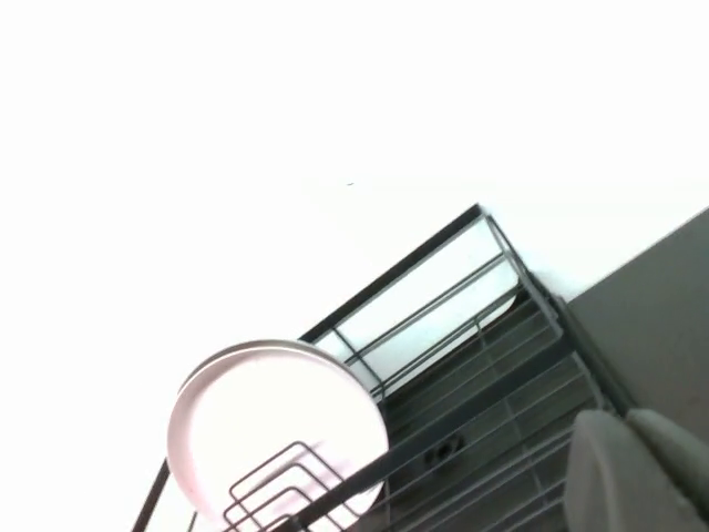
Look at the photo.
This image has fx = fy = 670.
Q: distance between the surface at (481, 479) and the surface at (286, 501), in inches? 7.0 in.
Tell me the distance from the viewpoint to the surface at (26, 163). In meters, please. 0.649 m.
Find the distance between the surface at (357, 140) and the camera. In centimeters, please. 65.9 cm.
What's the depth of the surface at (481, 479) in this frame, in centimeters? 52.6 cm.
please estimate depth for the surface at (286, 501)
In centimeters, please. 59.6 cm.
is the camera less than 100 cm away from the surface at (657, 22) Yes.
